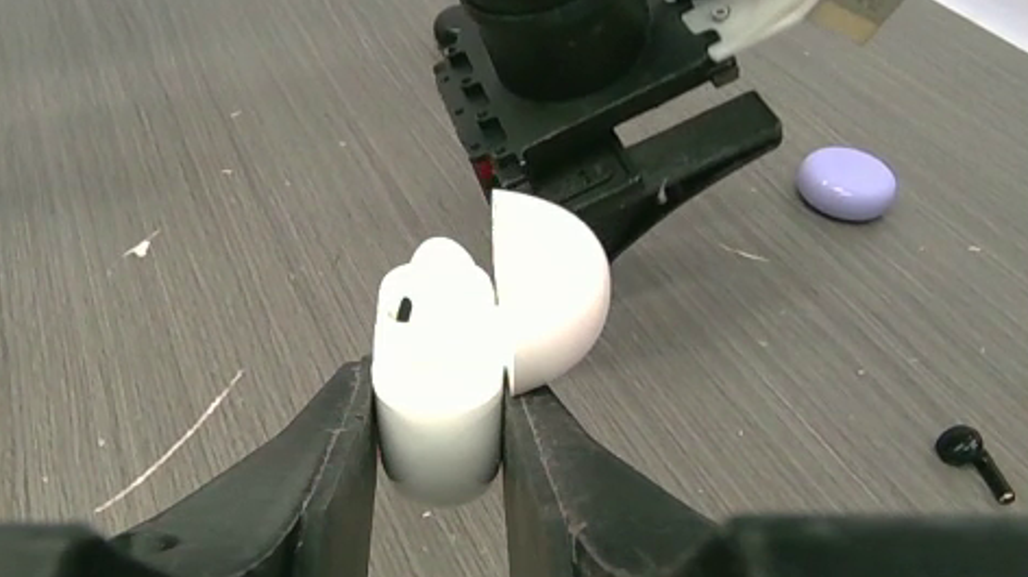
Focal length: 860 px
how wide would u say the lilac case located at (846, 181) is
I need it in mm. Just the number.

48

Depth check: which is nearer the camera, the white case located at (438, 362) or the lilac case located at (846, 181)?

white case

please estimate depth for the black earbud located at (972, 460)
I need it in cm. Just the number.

33.1

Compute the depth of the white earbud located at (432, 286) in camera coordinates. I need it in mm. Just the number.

137

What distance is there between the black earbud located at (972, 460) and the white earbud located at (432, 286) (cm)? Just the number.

29.1

